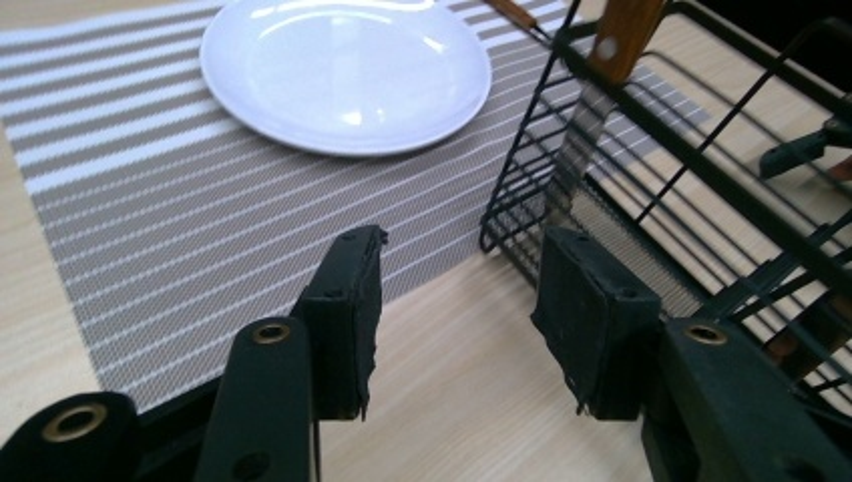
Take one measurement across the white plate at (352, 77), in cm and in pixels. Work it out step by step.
Real size ≈ 19.1 cm
Opposite edges: (203, 78), (489, 78)
Apparent size = 489 − 203 = 286 px
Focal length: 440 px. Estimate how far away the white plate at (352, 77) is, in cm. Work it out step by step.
Depth = focal length × real size / apparent size = 440 × 19.1 / 286 = 29.4 cm
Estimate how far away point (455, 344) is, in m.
0.219
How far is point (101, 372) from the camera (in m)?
0.188
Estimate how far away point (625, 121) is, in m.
0.339
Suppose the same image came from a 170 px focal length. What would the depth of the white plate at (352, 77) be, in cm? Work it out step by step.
Depth = focal length × real size / apparent size = 170 × 19.1 / 286 = 11.4 cm
